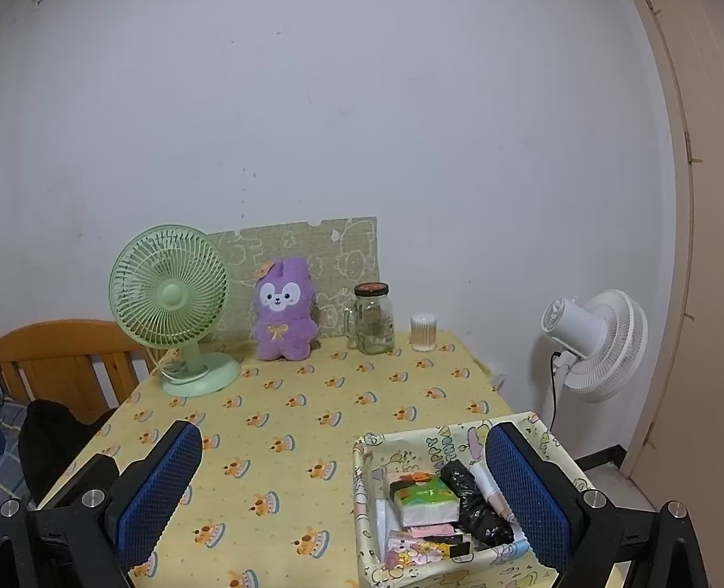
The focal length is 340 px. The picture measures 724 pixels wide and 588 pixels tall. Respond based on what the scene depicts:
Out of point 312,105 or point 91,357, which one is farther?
point 91,357

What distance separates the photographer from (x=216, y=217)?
749 millimetres

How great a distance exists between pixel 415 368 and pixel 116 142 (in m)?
0.92

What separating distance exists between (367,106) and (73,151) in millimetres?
810

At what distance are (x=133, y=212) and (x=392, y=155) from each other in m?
0.65

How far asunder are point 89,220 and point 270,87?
59.0cm

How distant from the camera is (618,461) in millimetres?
1057

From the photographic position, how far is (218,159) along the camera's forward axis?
716 mm

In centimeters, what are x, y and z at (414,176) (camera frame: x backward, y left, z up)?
(-76.8, -12.3, 27.5)

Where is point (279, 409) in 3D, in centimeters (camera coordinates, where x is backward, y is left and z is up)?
(-54.4, 13.9, -19.3)

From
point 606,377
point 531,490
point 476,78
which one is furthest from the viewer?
point 476,78

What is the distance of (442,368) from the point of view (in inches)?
25.49

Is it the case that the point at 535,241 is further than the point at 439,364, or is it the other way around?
the point at 535,241

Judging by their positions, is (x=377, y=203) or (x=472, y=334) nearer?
(x=377, y=203)

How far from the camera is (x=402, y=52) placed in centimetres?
68.6

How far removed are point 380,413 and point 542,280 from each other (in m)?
0.62

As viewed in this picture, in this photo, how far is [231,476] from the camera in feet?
1.26

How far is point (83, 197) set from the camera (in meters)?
0.68

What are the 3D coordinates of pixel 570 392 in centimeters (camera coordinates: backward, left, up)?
(-73.6, -53.7, -23.7)

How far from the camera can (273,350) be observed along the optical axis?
72.1 centimetres

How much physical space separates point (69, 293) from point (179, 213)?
451 mm

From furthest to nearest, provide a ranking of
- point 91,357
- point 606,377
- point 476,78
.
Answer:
point 91,357 > point 476,78 > point 606,377

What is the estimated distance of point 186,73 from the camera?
646 mm
